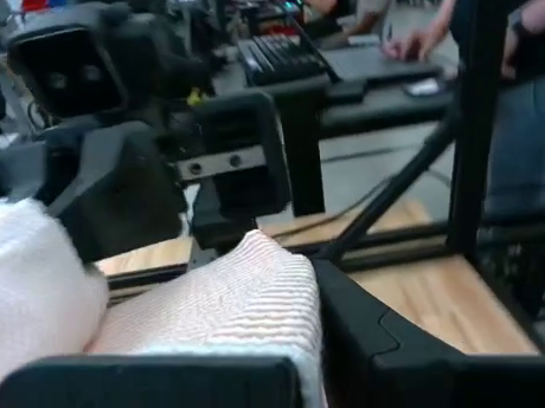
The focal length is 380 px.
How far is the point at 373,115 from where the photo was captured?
0.803 meters

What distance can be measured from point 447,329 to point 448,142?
24.6 centimetres

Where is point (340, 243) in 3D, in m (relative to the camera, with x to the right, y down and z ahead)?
(0.103, 0.059, 0.577)

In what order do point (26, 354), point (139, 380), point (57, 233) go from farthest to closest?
1. point (57, 233)
2. point (26, 354)
3. point (139, 380)

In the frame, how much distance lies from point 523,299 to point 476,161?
0.953 feet

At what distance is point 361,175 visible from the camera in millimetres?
2447

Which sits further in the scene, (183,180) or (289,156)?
(289,156)

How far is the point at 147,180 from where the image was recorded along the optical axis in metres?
0.174

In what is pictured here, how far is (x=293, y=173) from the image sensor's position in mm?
873

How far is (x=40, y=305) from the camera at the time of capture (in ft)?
0.381

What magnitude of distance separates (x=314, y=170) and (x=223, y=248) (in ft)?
1.261

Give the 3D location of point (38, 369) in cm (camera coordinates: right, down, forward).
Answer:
(-2.1, 1.5, 3.4)

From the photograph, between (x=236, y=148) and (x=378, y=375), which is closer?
(x=378, y=375)

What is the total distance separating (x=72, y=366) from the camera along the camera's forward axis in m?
0.034

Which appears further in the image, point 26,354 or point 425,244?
point 425,244

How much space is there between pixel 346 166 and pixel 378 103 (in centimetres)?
177.8

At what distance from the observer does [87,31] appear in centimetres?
17.7

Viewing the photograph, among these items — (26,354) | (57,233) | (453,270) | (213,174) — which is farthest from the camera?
(453,270)

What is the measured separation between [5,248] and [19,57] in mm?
113

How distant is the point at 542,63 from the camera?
829mm

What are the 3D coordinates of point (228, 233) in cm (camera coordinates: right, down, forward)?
(-6.2, 4.2, 53.9)

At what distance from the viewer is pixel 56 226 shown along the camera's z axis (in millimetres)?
134

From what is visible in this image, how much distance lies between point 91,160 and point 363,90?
80.6 cm
